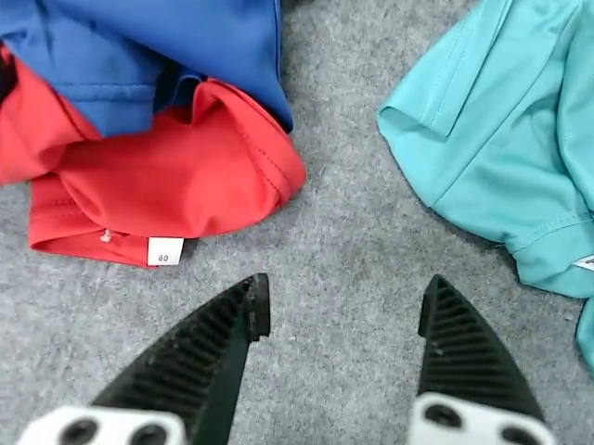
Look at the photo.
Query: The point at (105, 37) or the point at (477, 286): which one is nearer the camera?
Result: point at (105, 37)
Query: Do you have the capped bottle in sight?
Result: No.
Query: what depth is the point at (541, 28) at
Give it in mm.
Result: 222
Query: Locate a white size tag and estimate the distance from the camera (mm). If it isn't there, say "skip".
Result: (163, 251), 202 millimetres
